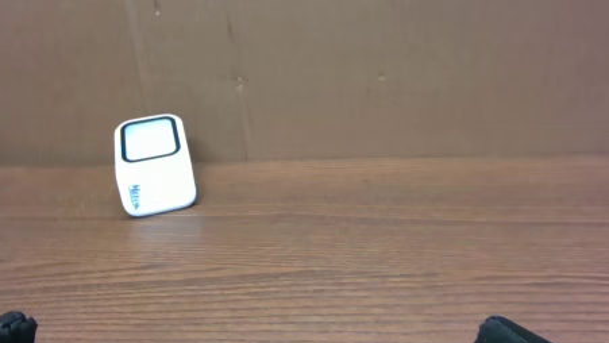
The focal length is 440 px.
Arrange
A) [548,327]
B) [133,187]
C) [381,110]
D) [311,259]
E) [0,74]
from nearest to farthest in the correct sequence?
[548,327] → [311,259] → [133,187] → [381,110] → [0,74]

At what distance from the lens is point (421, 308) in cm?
35.9

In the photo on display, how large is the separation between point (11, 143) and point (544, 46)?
2.655ft

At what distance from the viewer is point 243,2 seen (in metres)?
0.565

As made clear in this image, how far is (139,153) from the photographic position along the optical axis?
522 millimetres

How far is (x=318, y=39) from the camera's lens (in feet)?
1.886

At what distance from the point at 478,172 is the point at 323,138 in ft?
0.680

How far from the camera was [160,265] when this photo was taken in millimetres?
429

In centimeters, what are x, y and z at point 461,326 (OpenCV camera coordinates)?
(11.7, 11.7, 33.9)

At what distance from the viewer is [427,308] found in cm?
35.8

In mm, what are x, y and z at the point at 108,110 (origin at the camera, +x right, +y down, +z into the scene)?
(-303, -95, 654)

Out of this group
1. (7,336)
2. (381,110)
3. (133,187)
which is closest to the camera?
(7,336)

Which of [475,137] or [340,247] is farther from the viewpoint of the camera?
[475,137]

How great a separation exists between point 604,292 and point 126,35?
61.5 cm

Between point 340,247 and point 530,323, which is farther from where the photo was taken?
point 340,247

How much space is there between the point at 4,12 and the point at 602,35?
794 millimetres

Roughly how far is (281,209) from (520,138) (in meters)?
0.334

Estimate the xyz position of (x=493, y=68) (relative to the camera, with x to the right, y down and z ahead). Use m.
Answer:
(0.233, -0.128, 0.567)

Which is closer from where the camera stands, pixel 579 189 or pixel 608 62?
pixel 579 189

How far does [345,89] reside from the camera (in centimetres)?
59.9

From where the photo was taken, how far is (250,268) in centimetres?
41.7

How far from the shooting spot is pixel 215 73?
24.01 inches

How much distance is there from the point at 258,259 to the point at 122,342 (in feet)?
0.474
